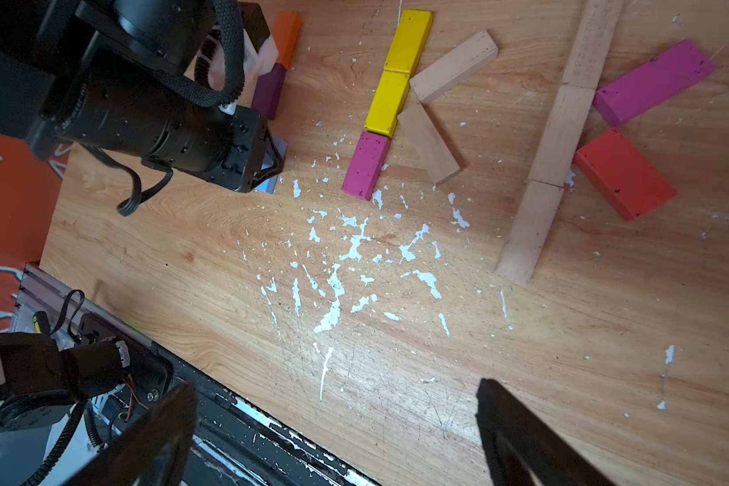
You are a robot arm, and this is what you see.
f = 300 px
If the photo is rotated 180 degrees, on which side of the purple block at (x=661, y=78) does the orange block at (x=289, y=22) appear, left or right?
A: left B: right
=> B: right
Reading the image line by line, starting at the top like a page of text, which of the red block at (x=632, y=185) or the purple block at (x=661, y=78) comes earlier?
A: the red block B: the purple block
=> B: the purple block
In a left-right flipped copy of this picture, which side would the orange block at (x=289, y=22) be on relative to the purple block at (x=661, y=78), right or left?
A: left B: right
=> B: right
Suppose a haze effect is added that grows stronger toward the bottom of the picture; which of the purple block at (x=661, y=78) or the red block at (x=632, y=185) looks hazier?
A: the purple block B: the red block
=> B: the red block
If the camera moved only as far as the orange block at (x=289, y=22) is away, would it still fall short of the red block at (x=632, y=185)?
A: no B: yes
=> A: no
